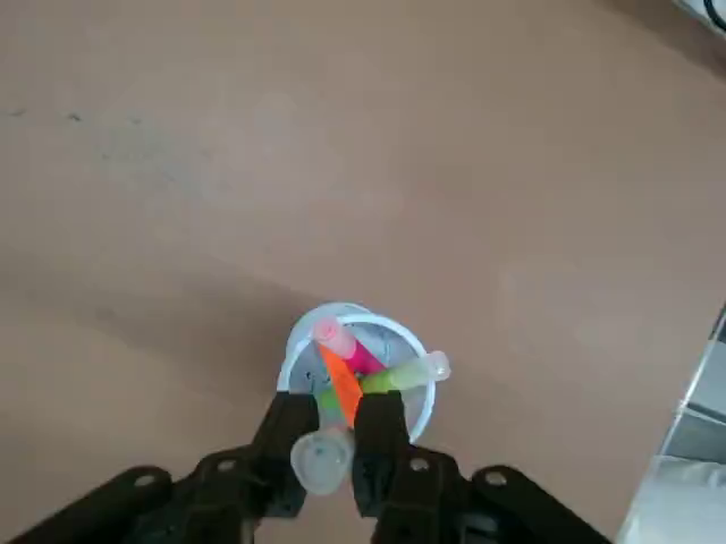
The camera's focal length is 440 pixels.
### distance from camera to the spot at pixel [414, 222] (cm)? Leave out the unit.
34.0

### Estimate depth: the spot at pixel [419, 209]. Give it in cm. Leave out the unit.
33.9

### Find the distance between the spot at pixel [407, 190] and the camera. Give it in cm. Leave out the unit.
33.7

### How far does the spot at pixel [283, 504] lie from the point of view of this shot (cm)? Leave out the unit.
10.9

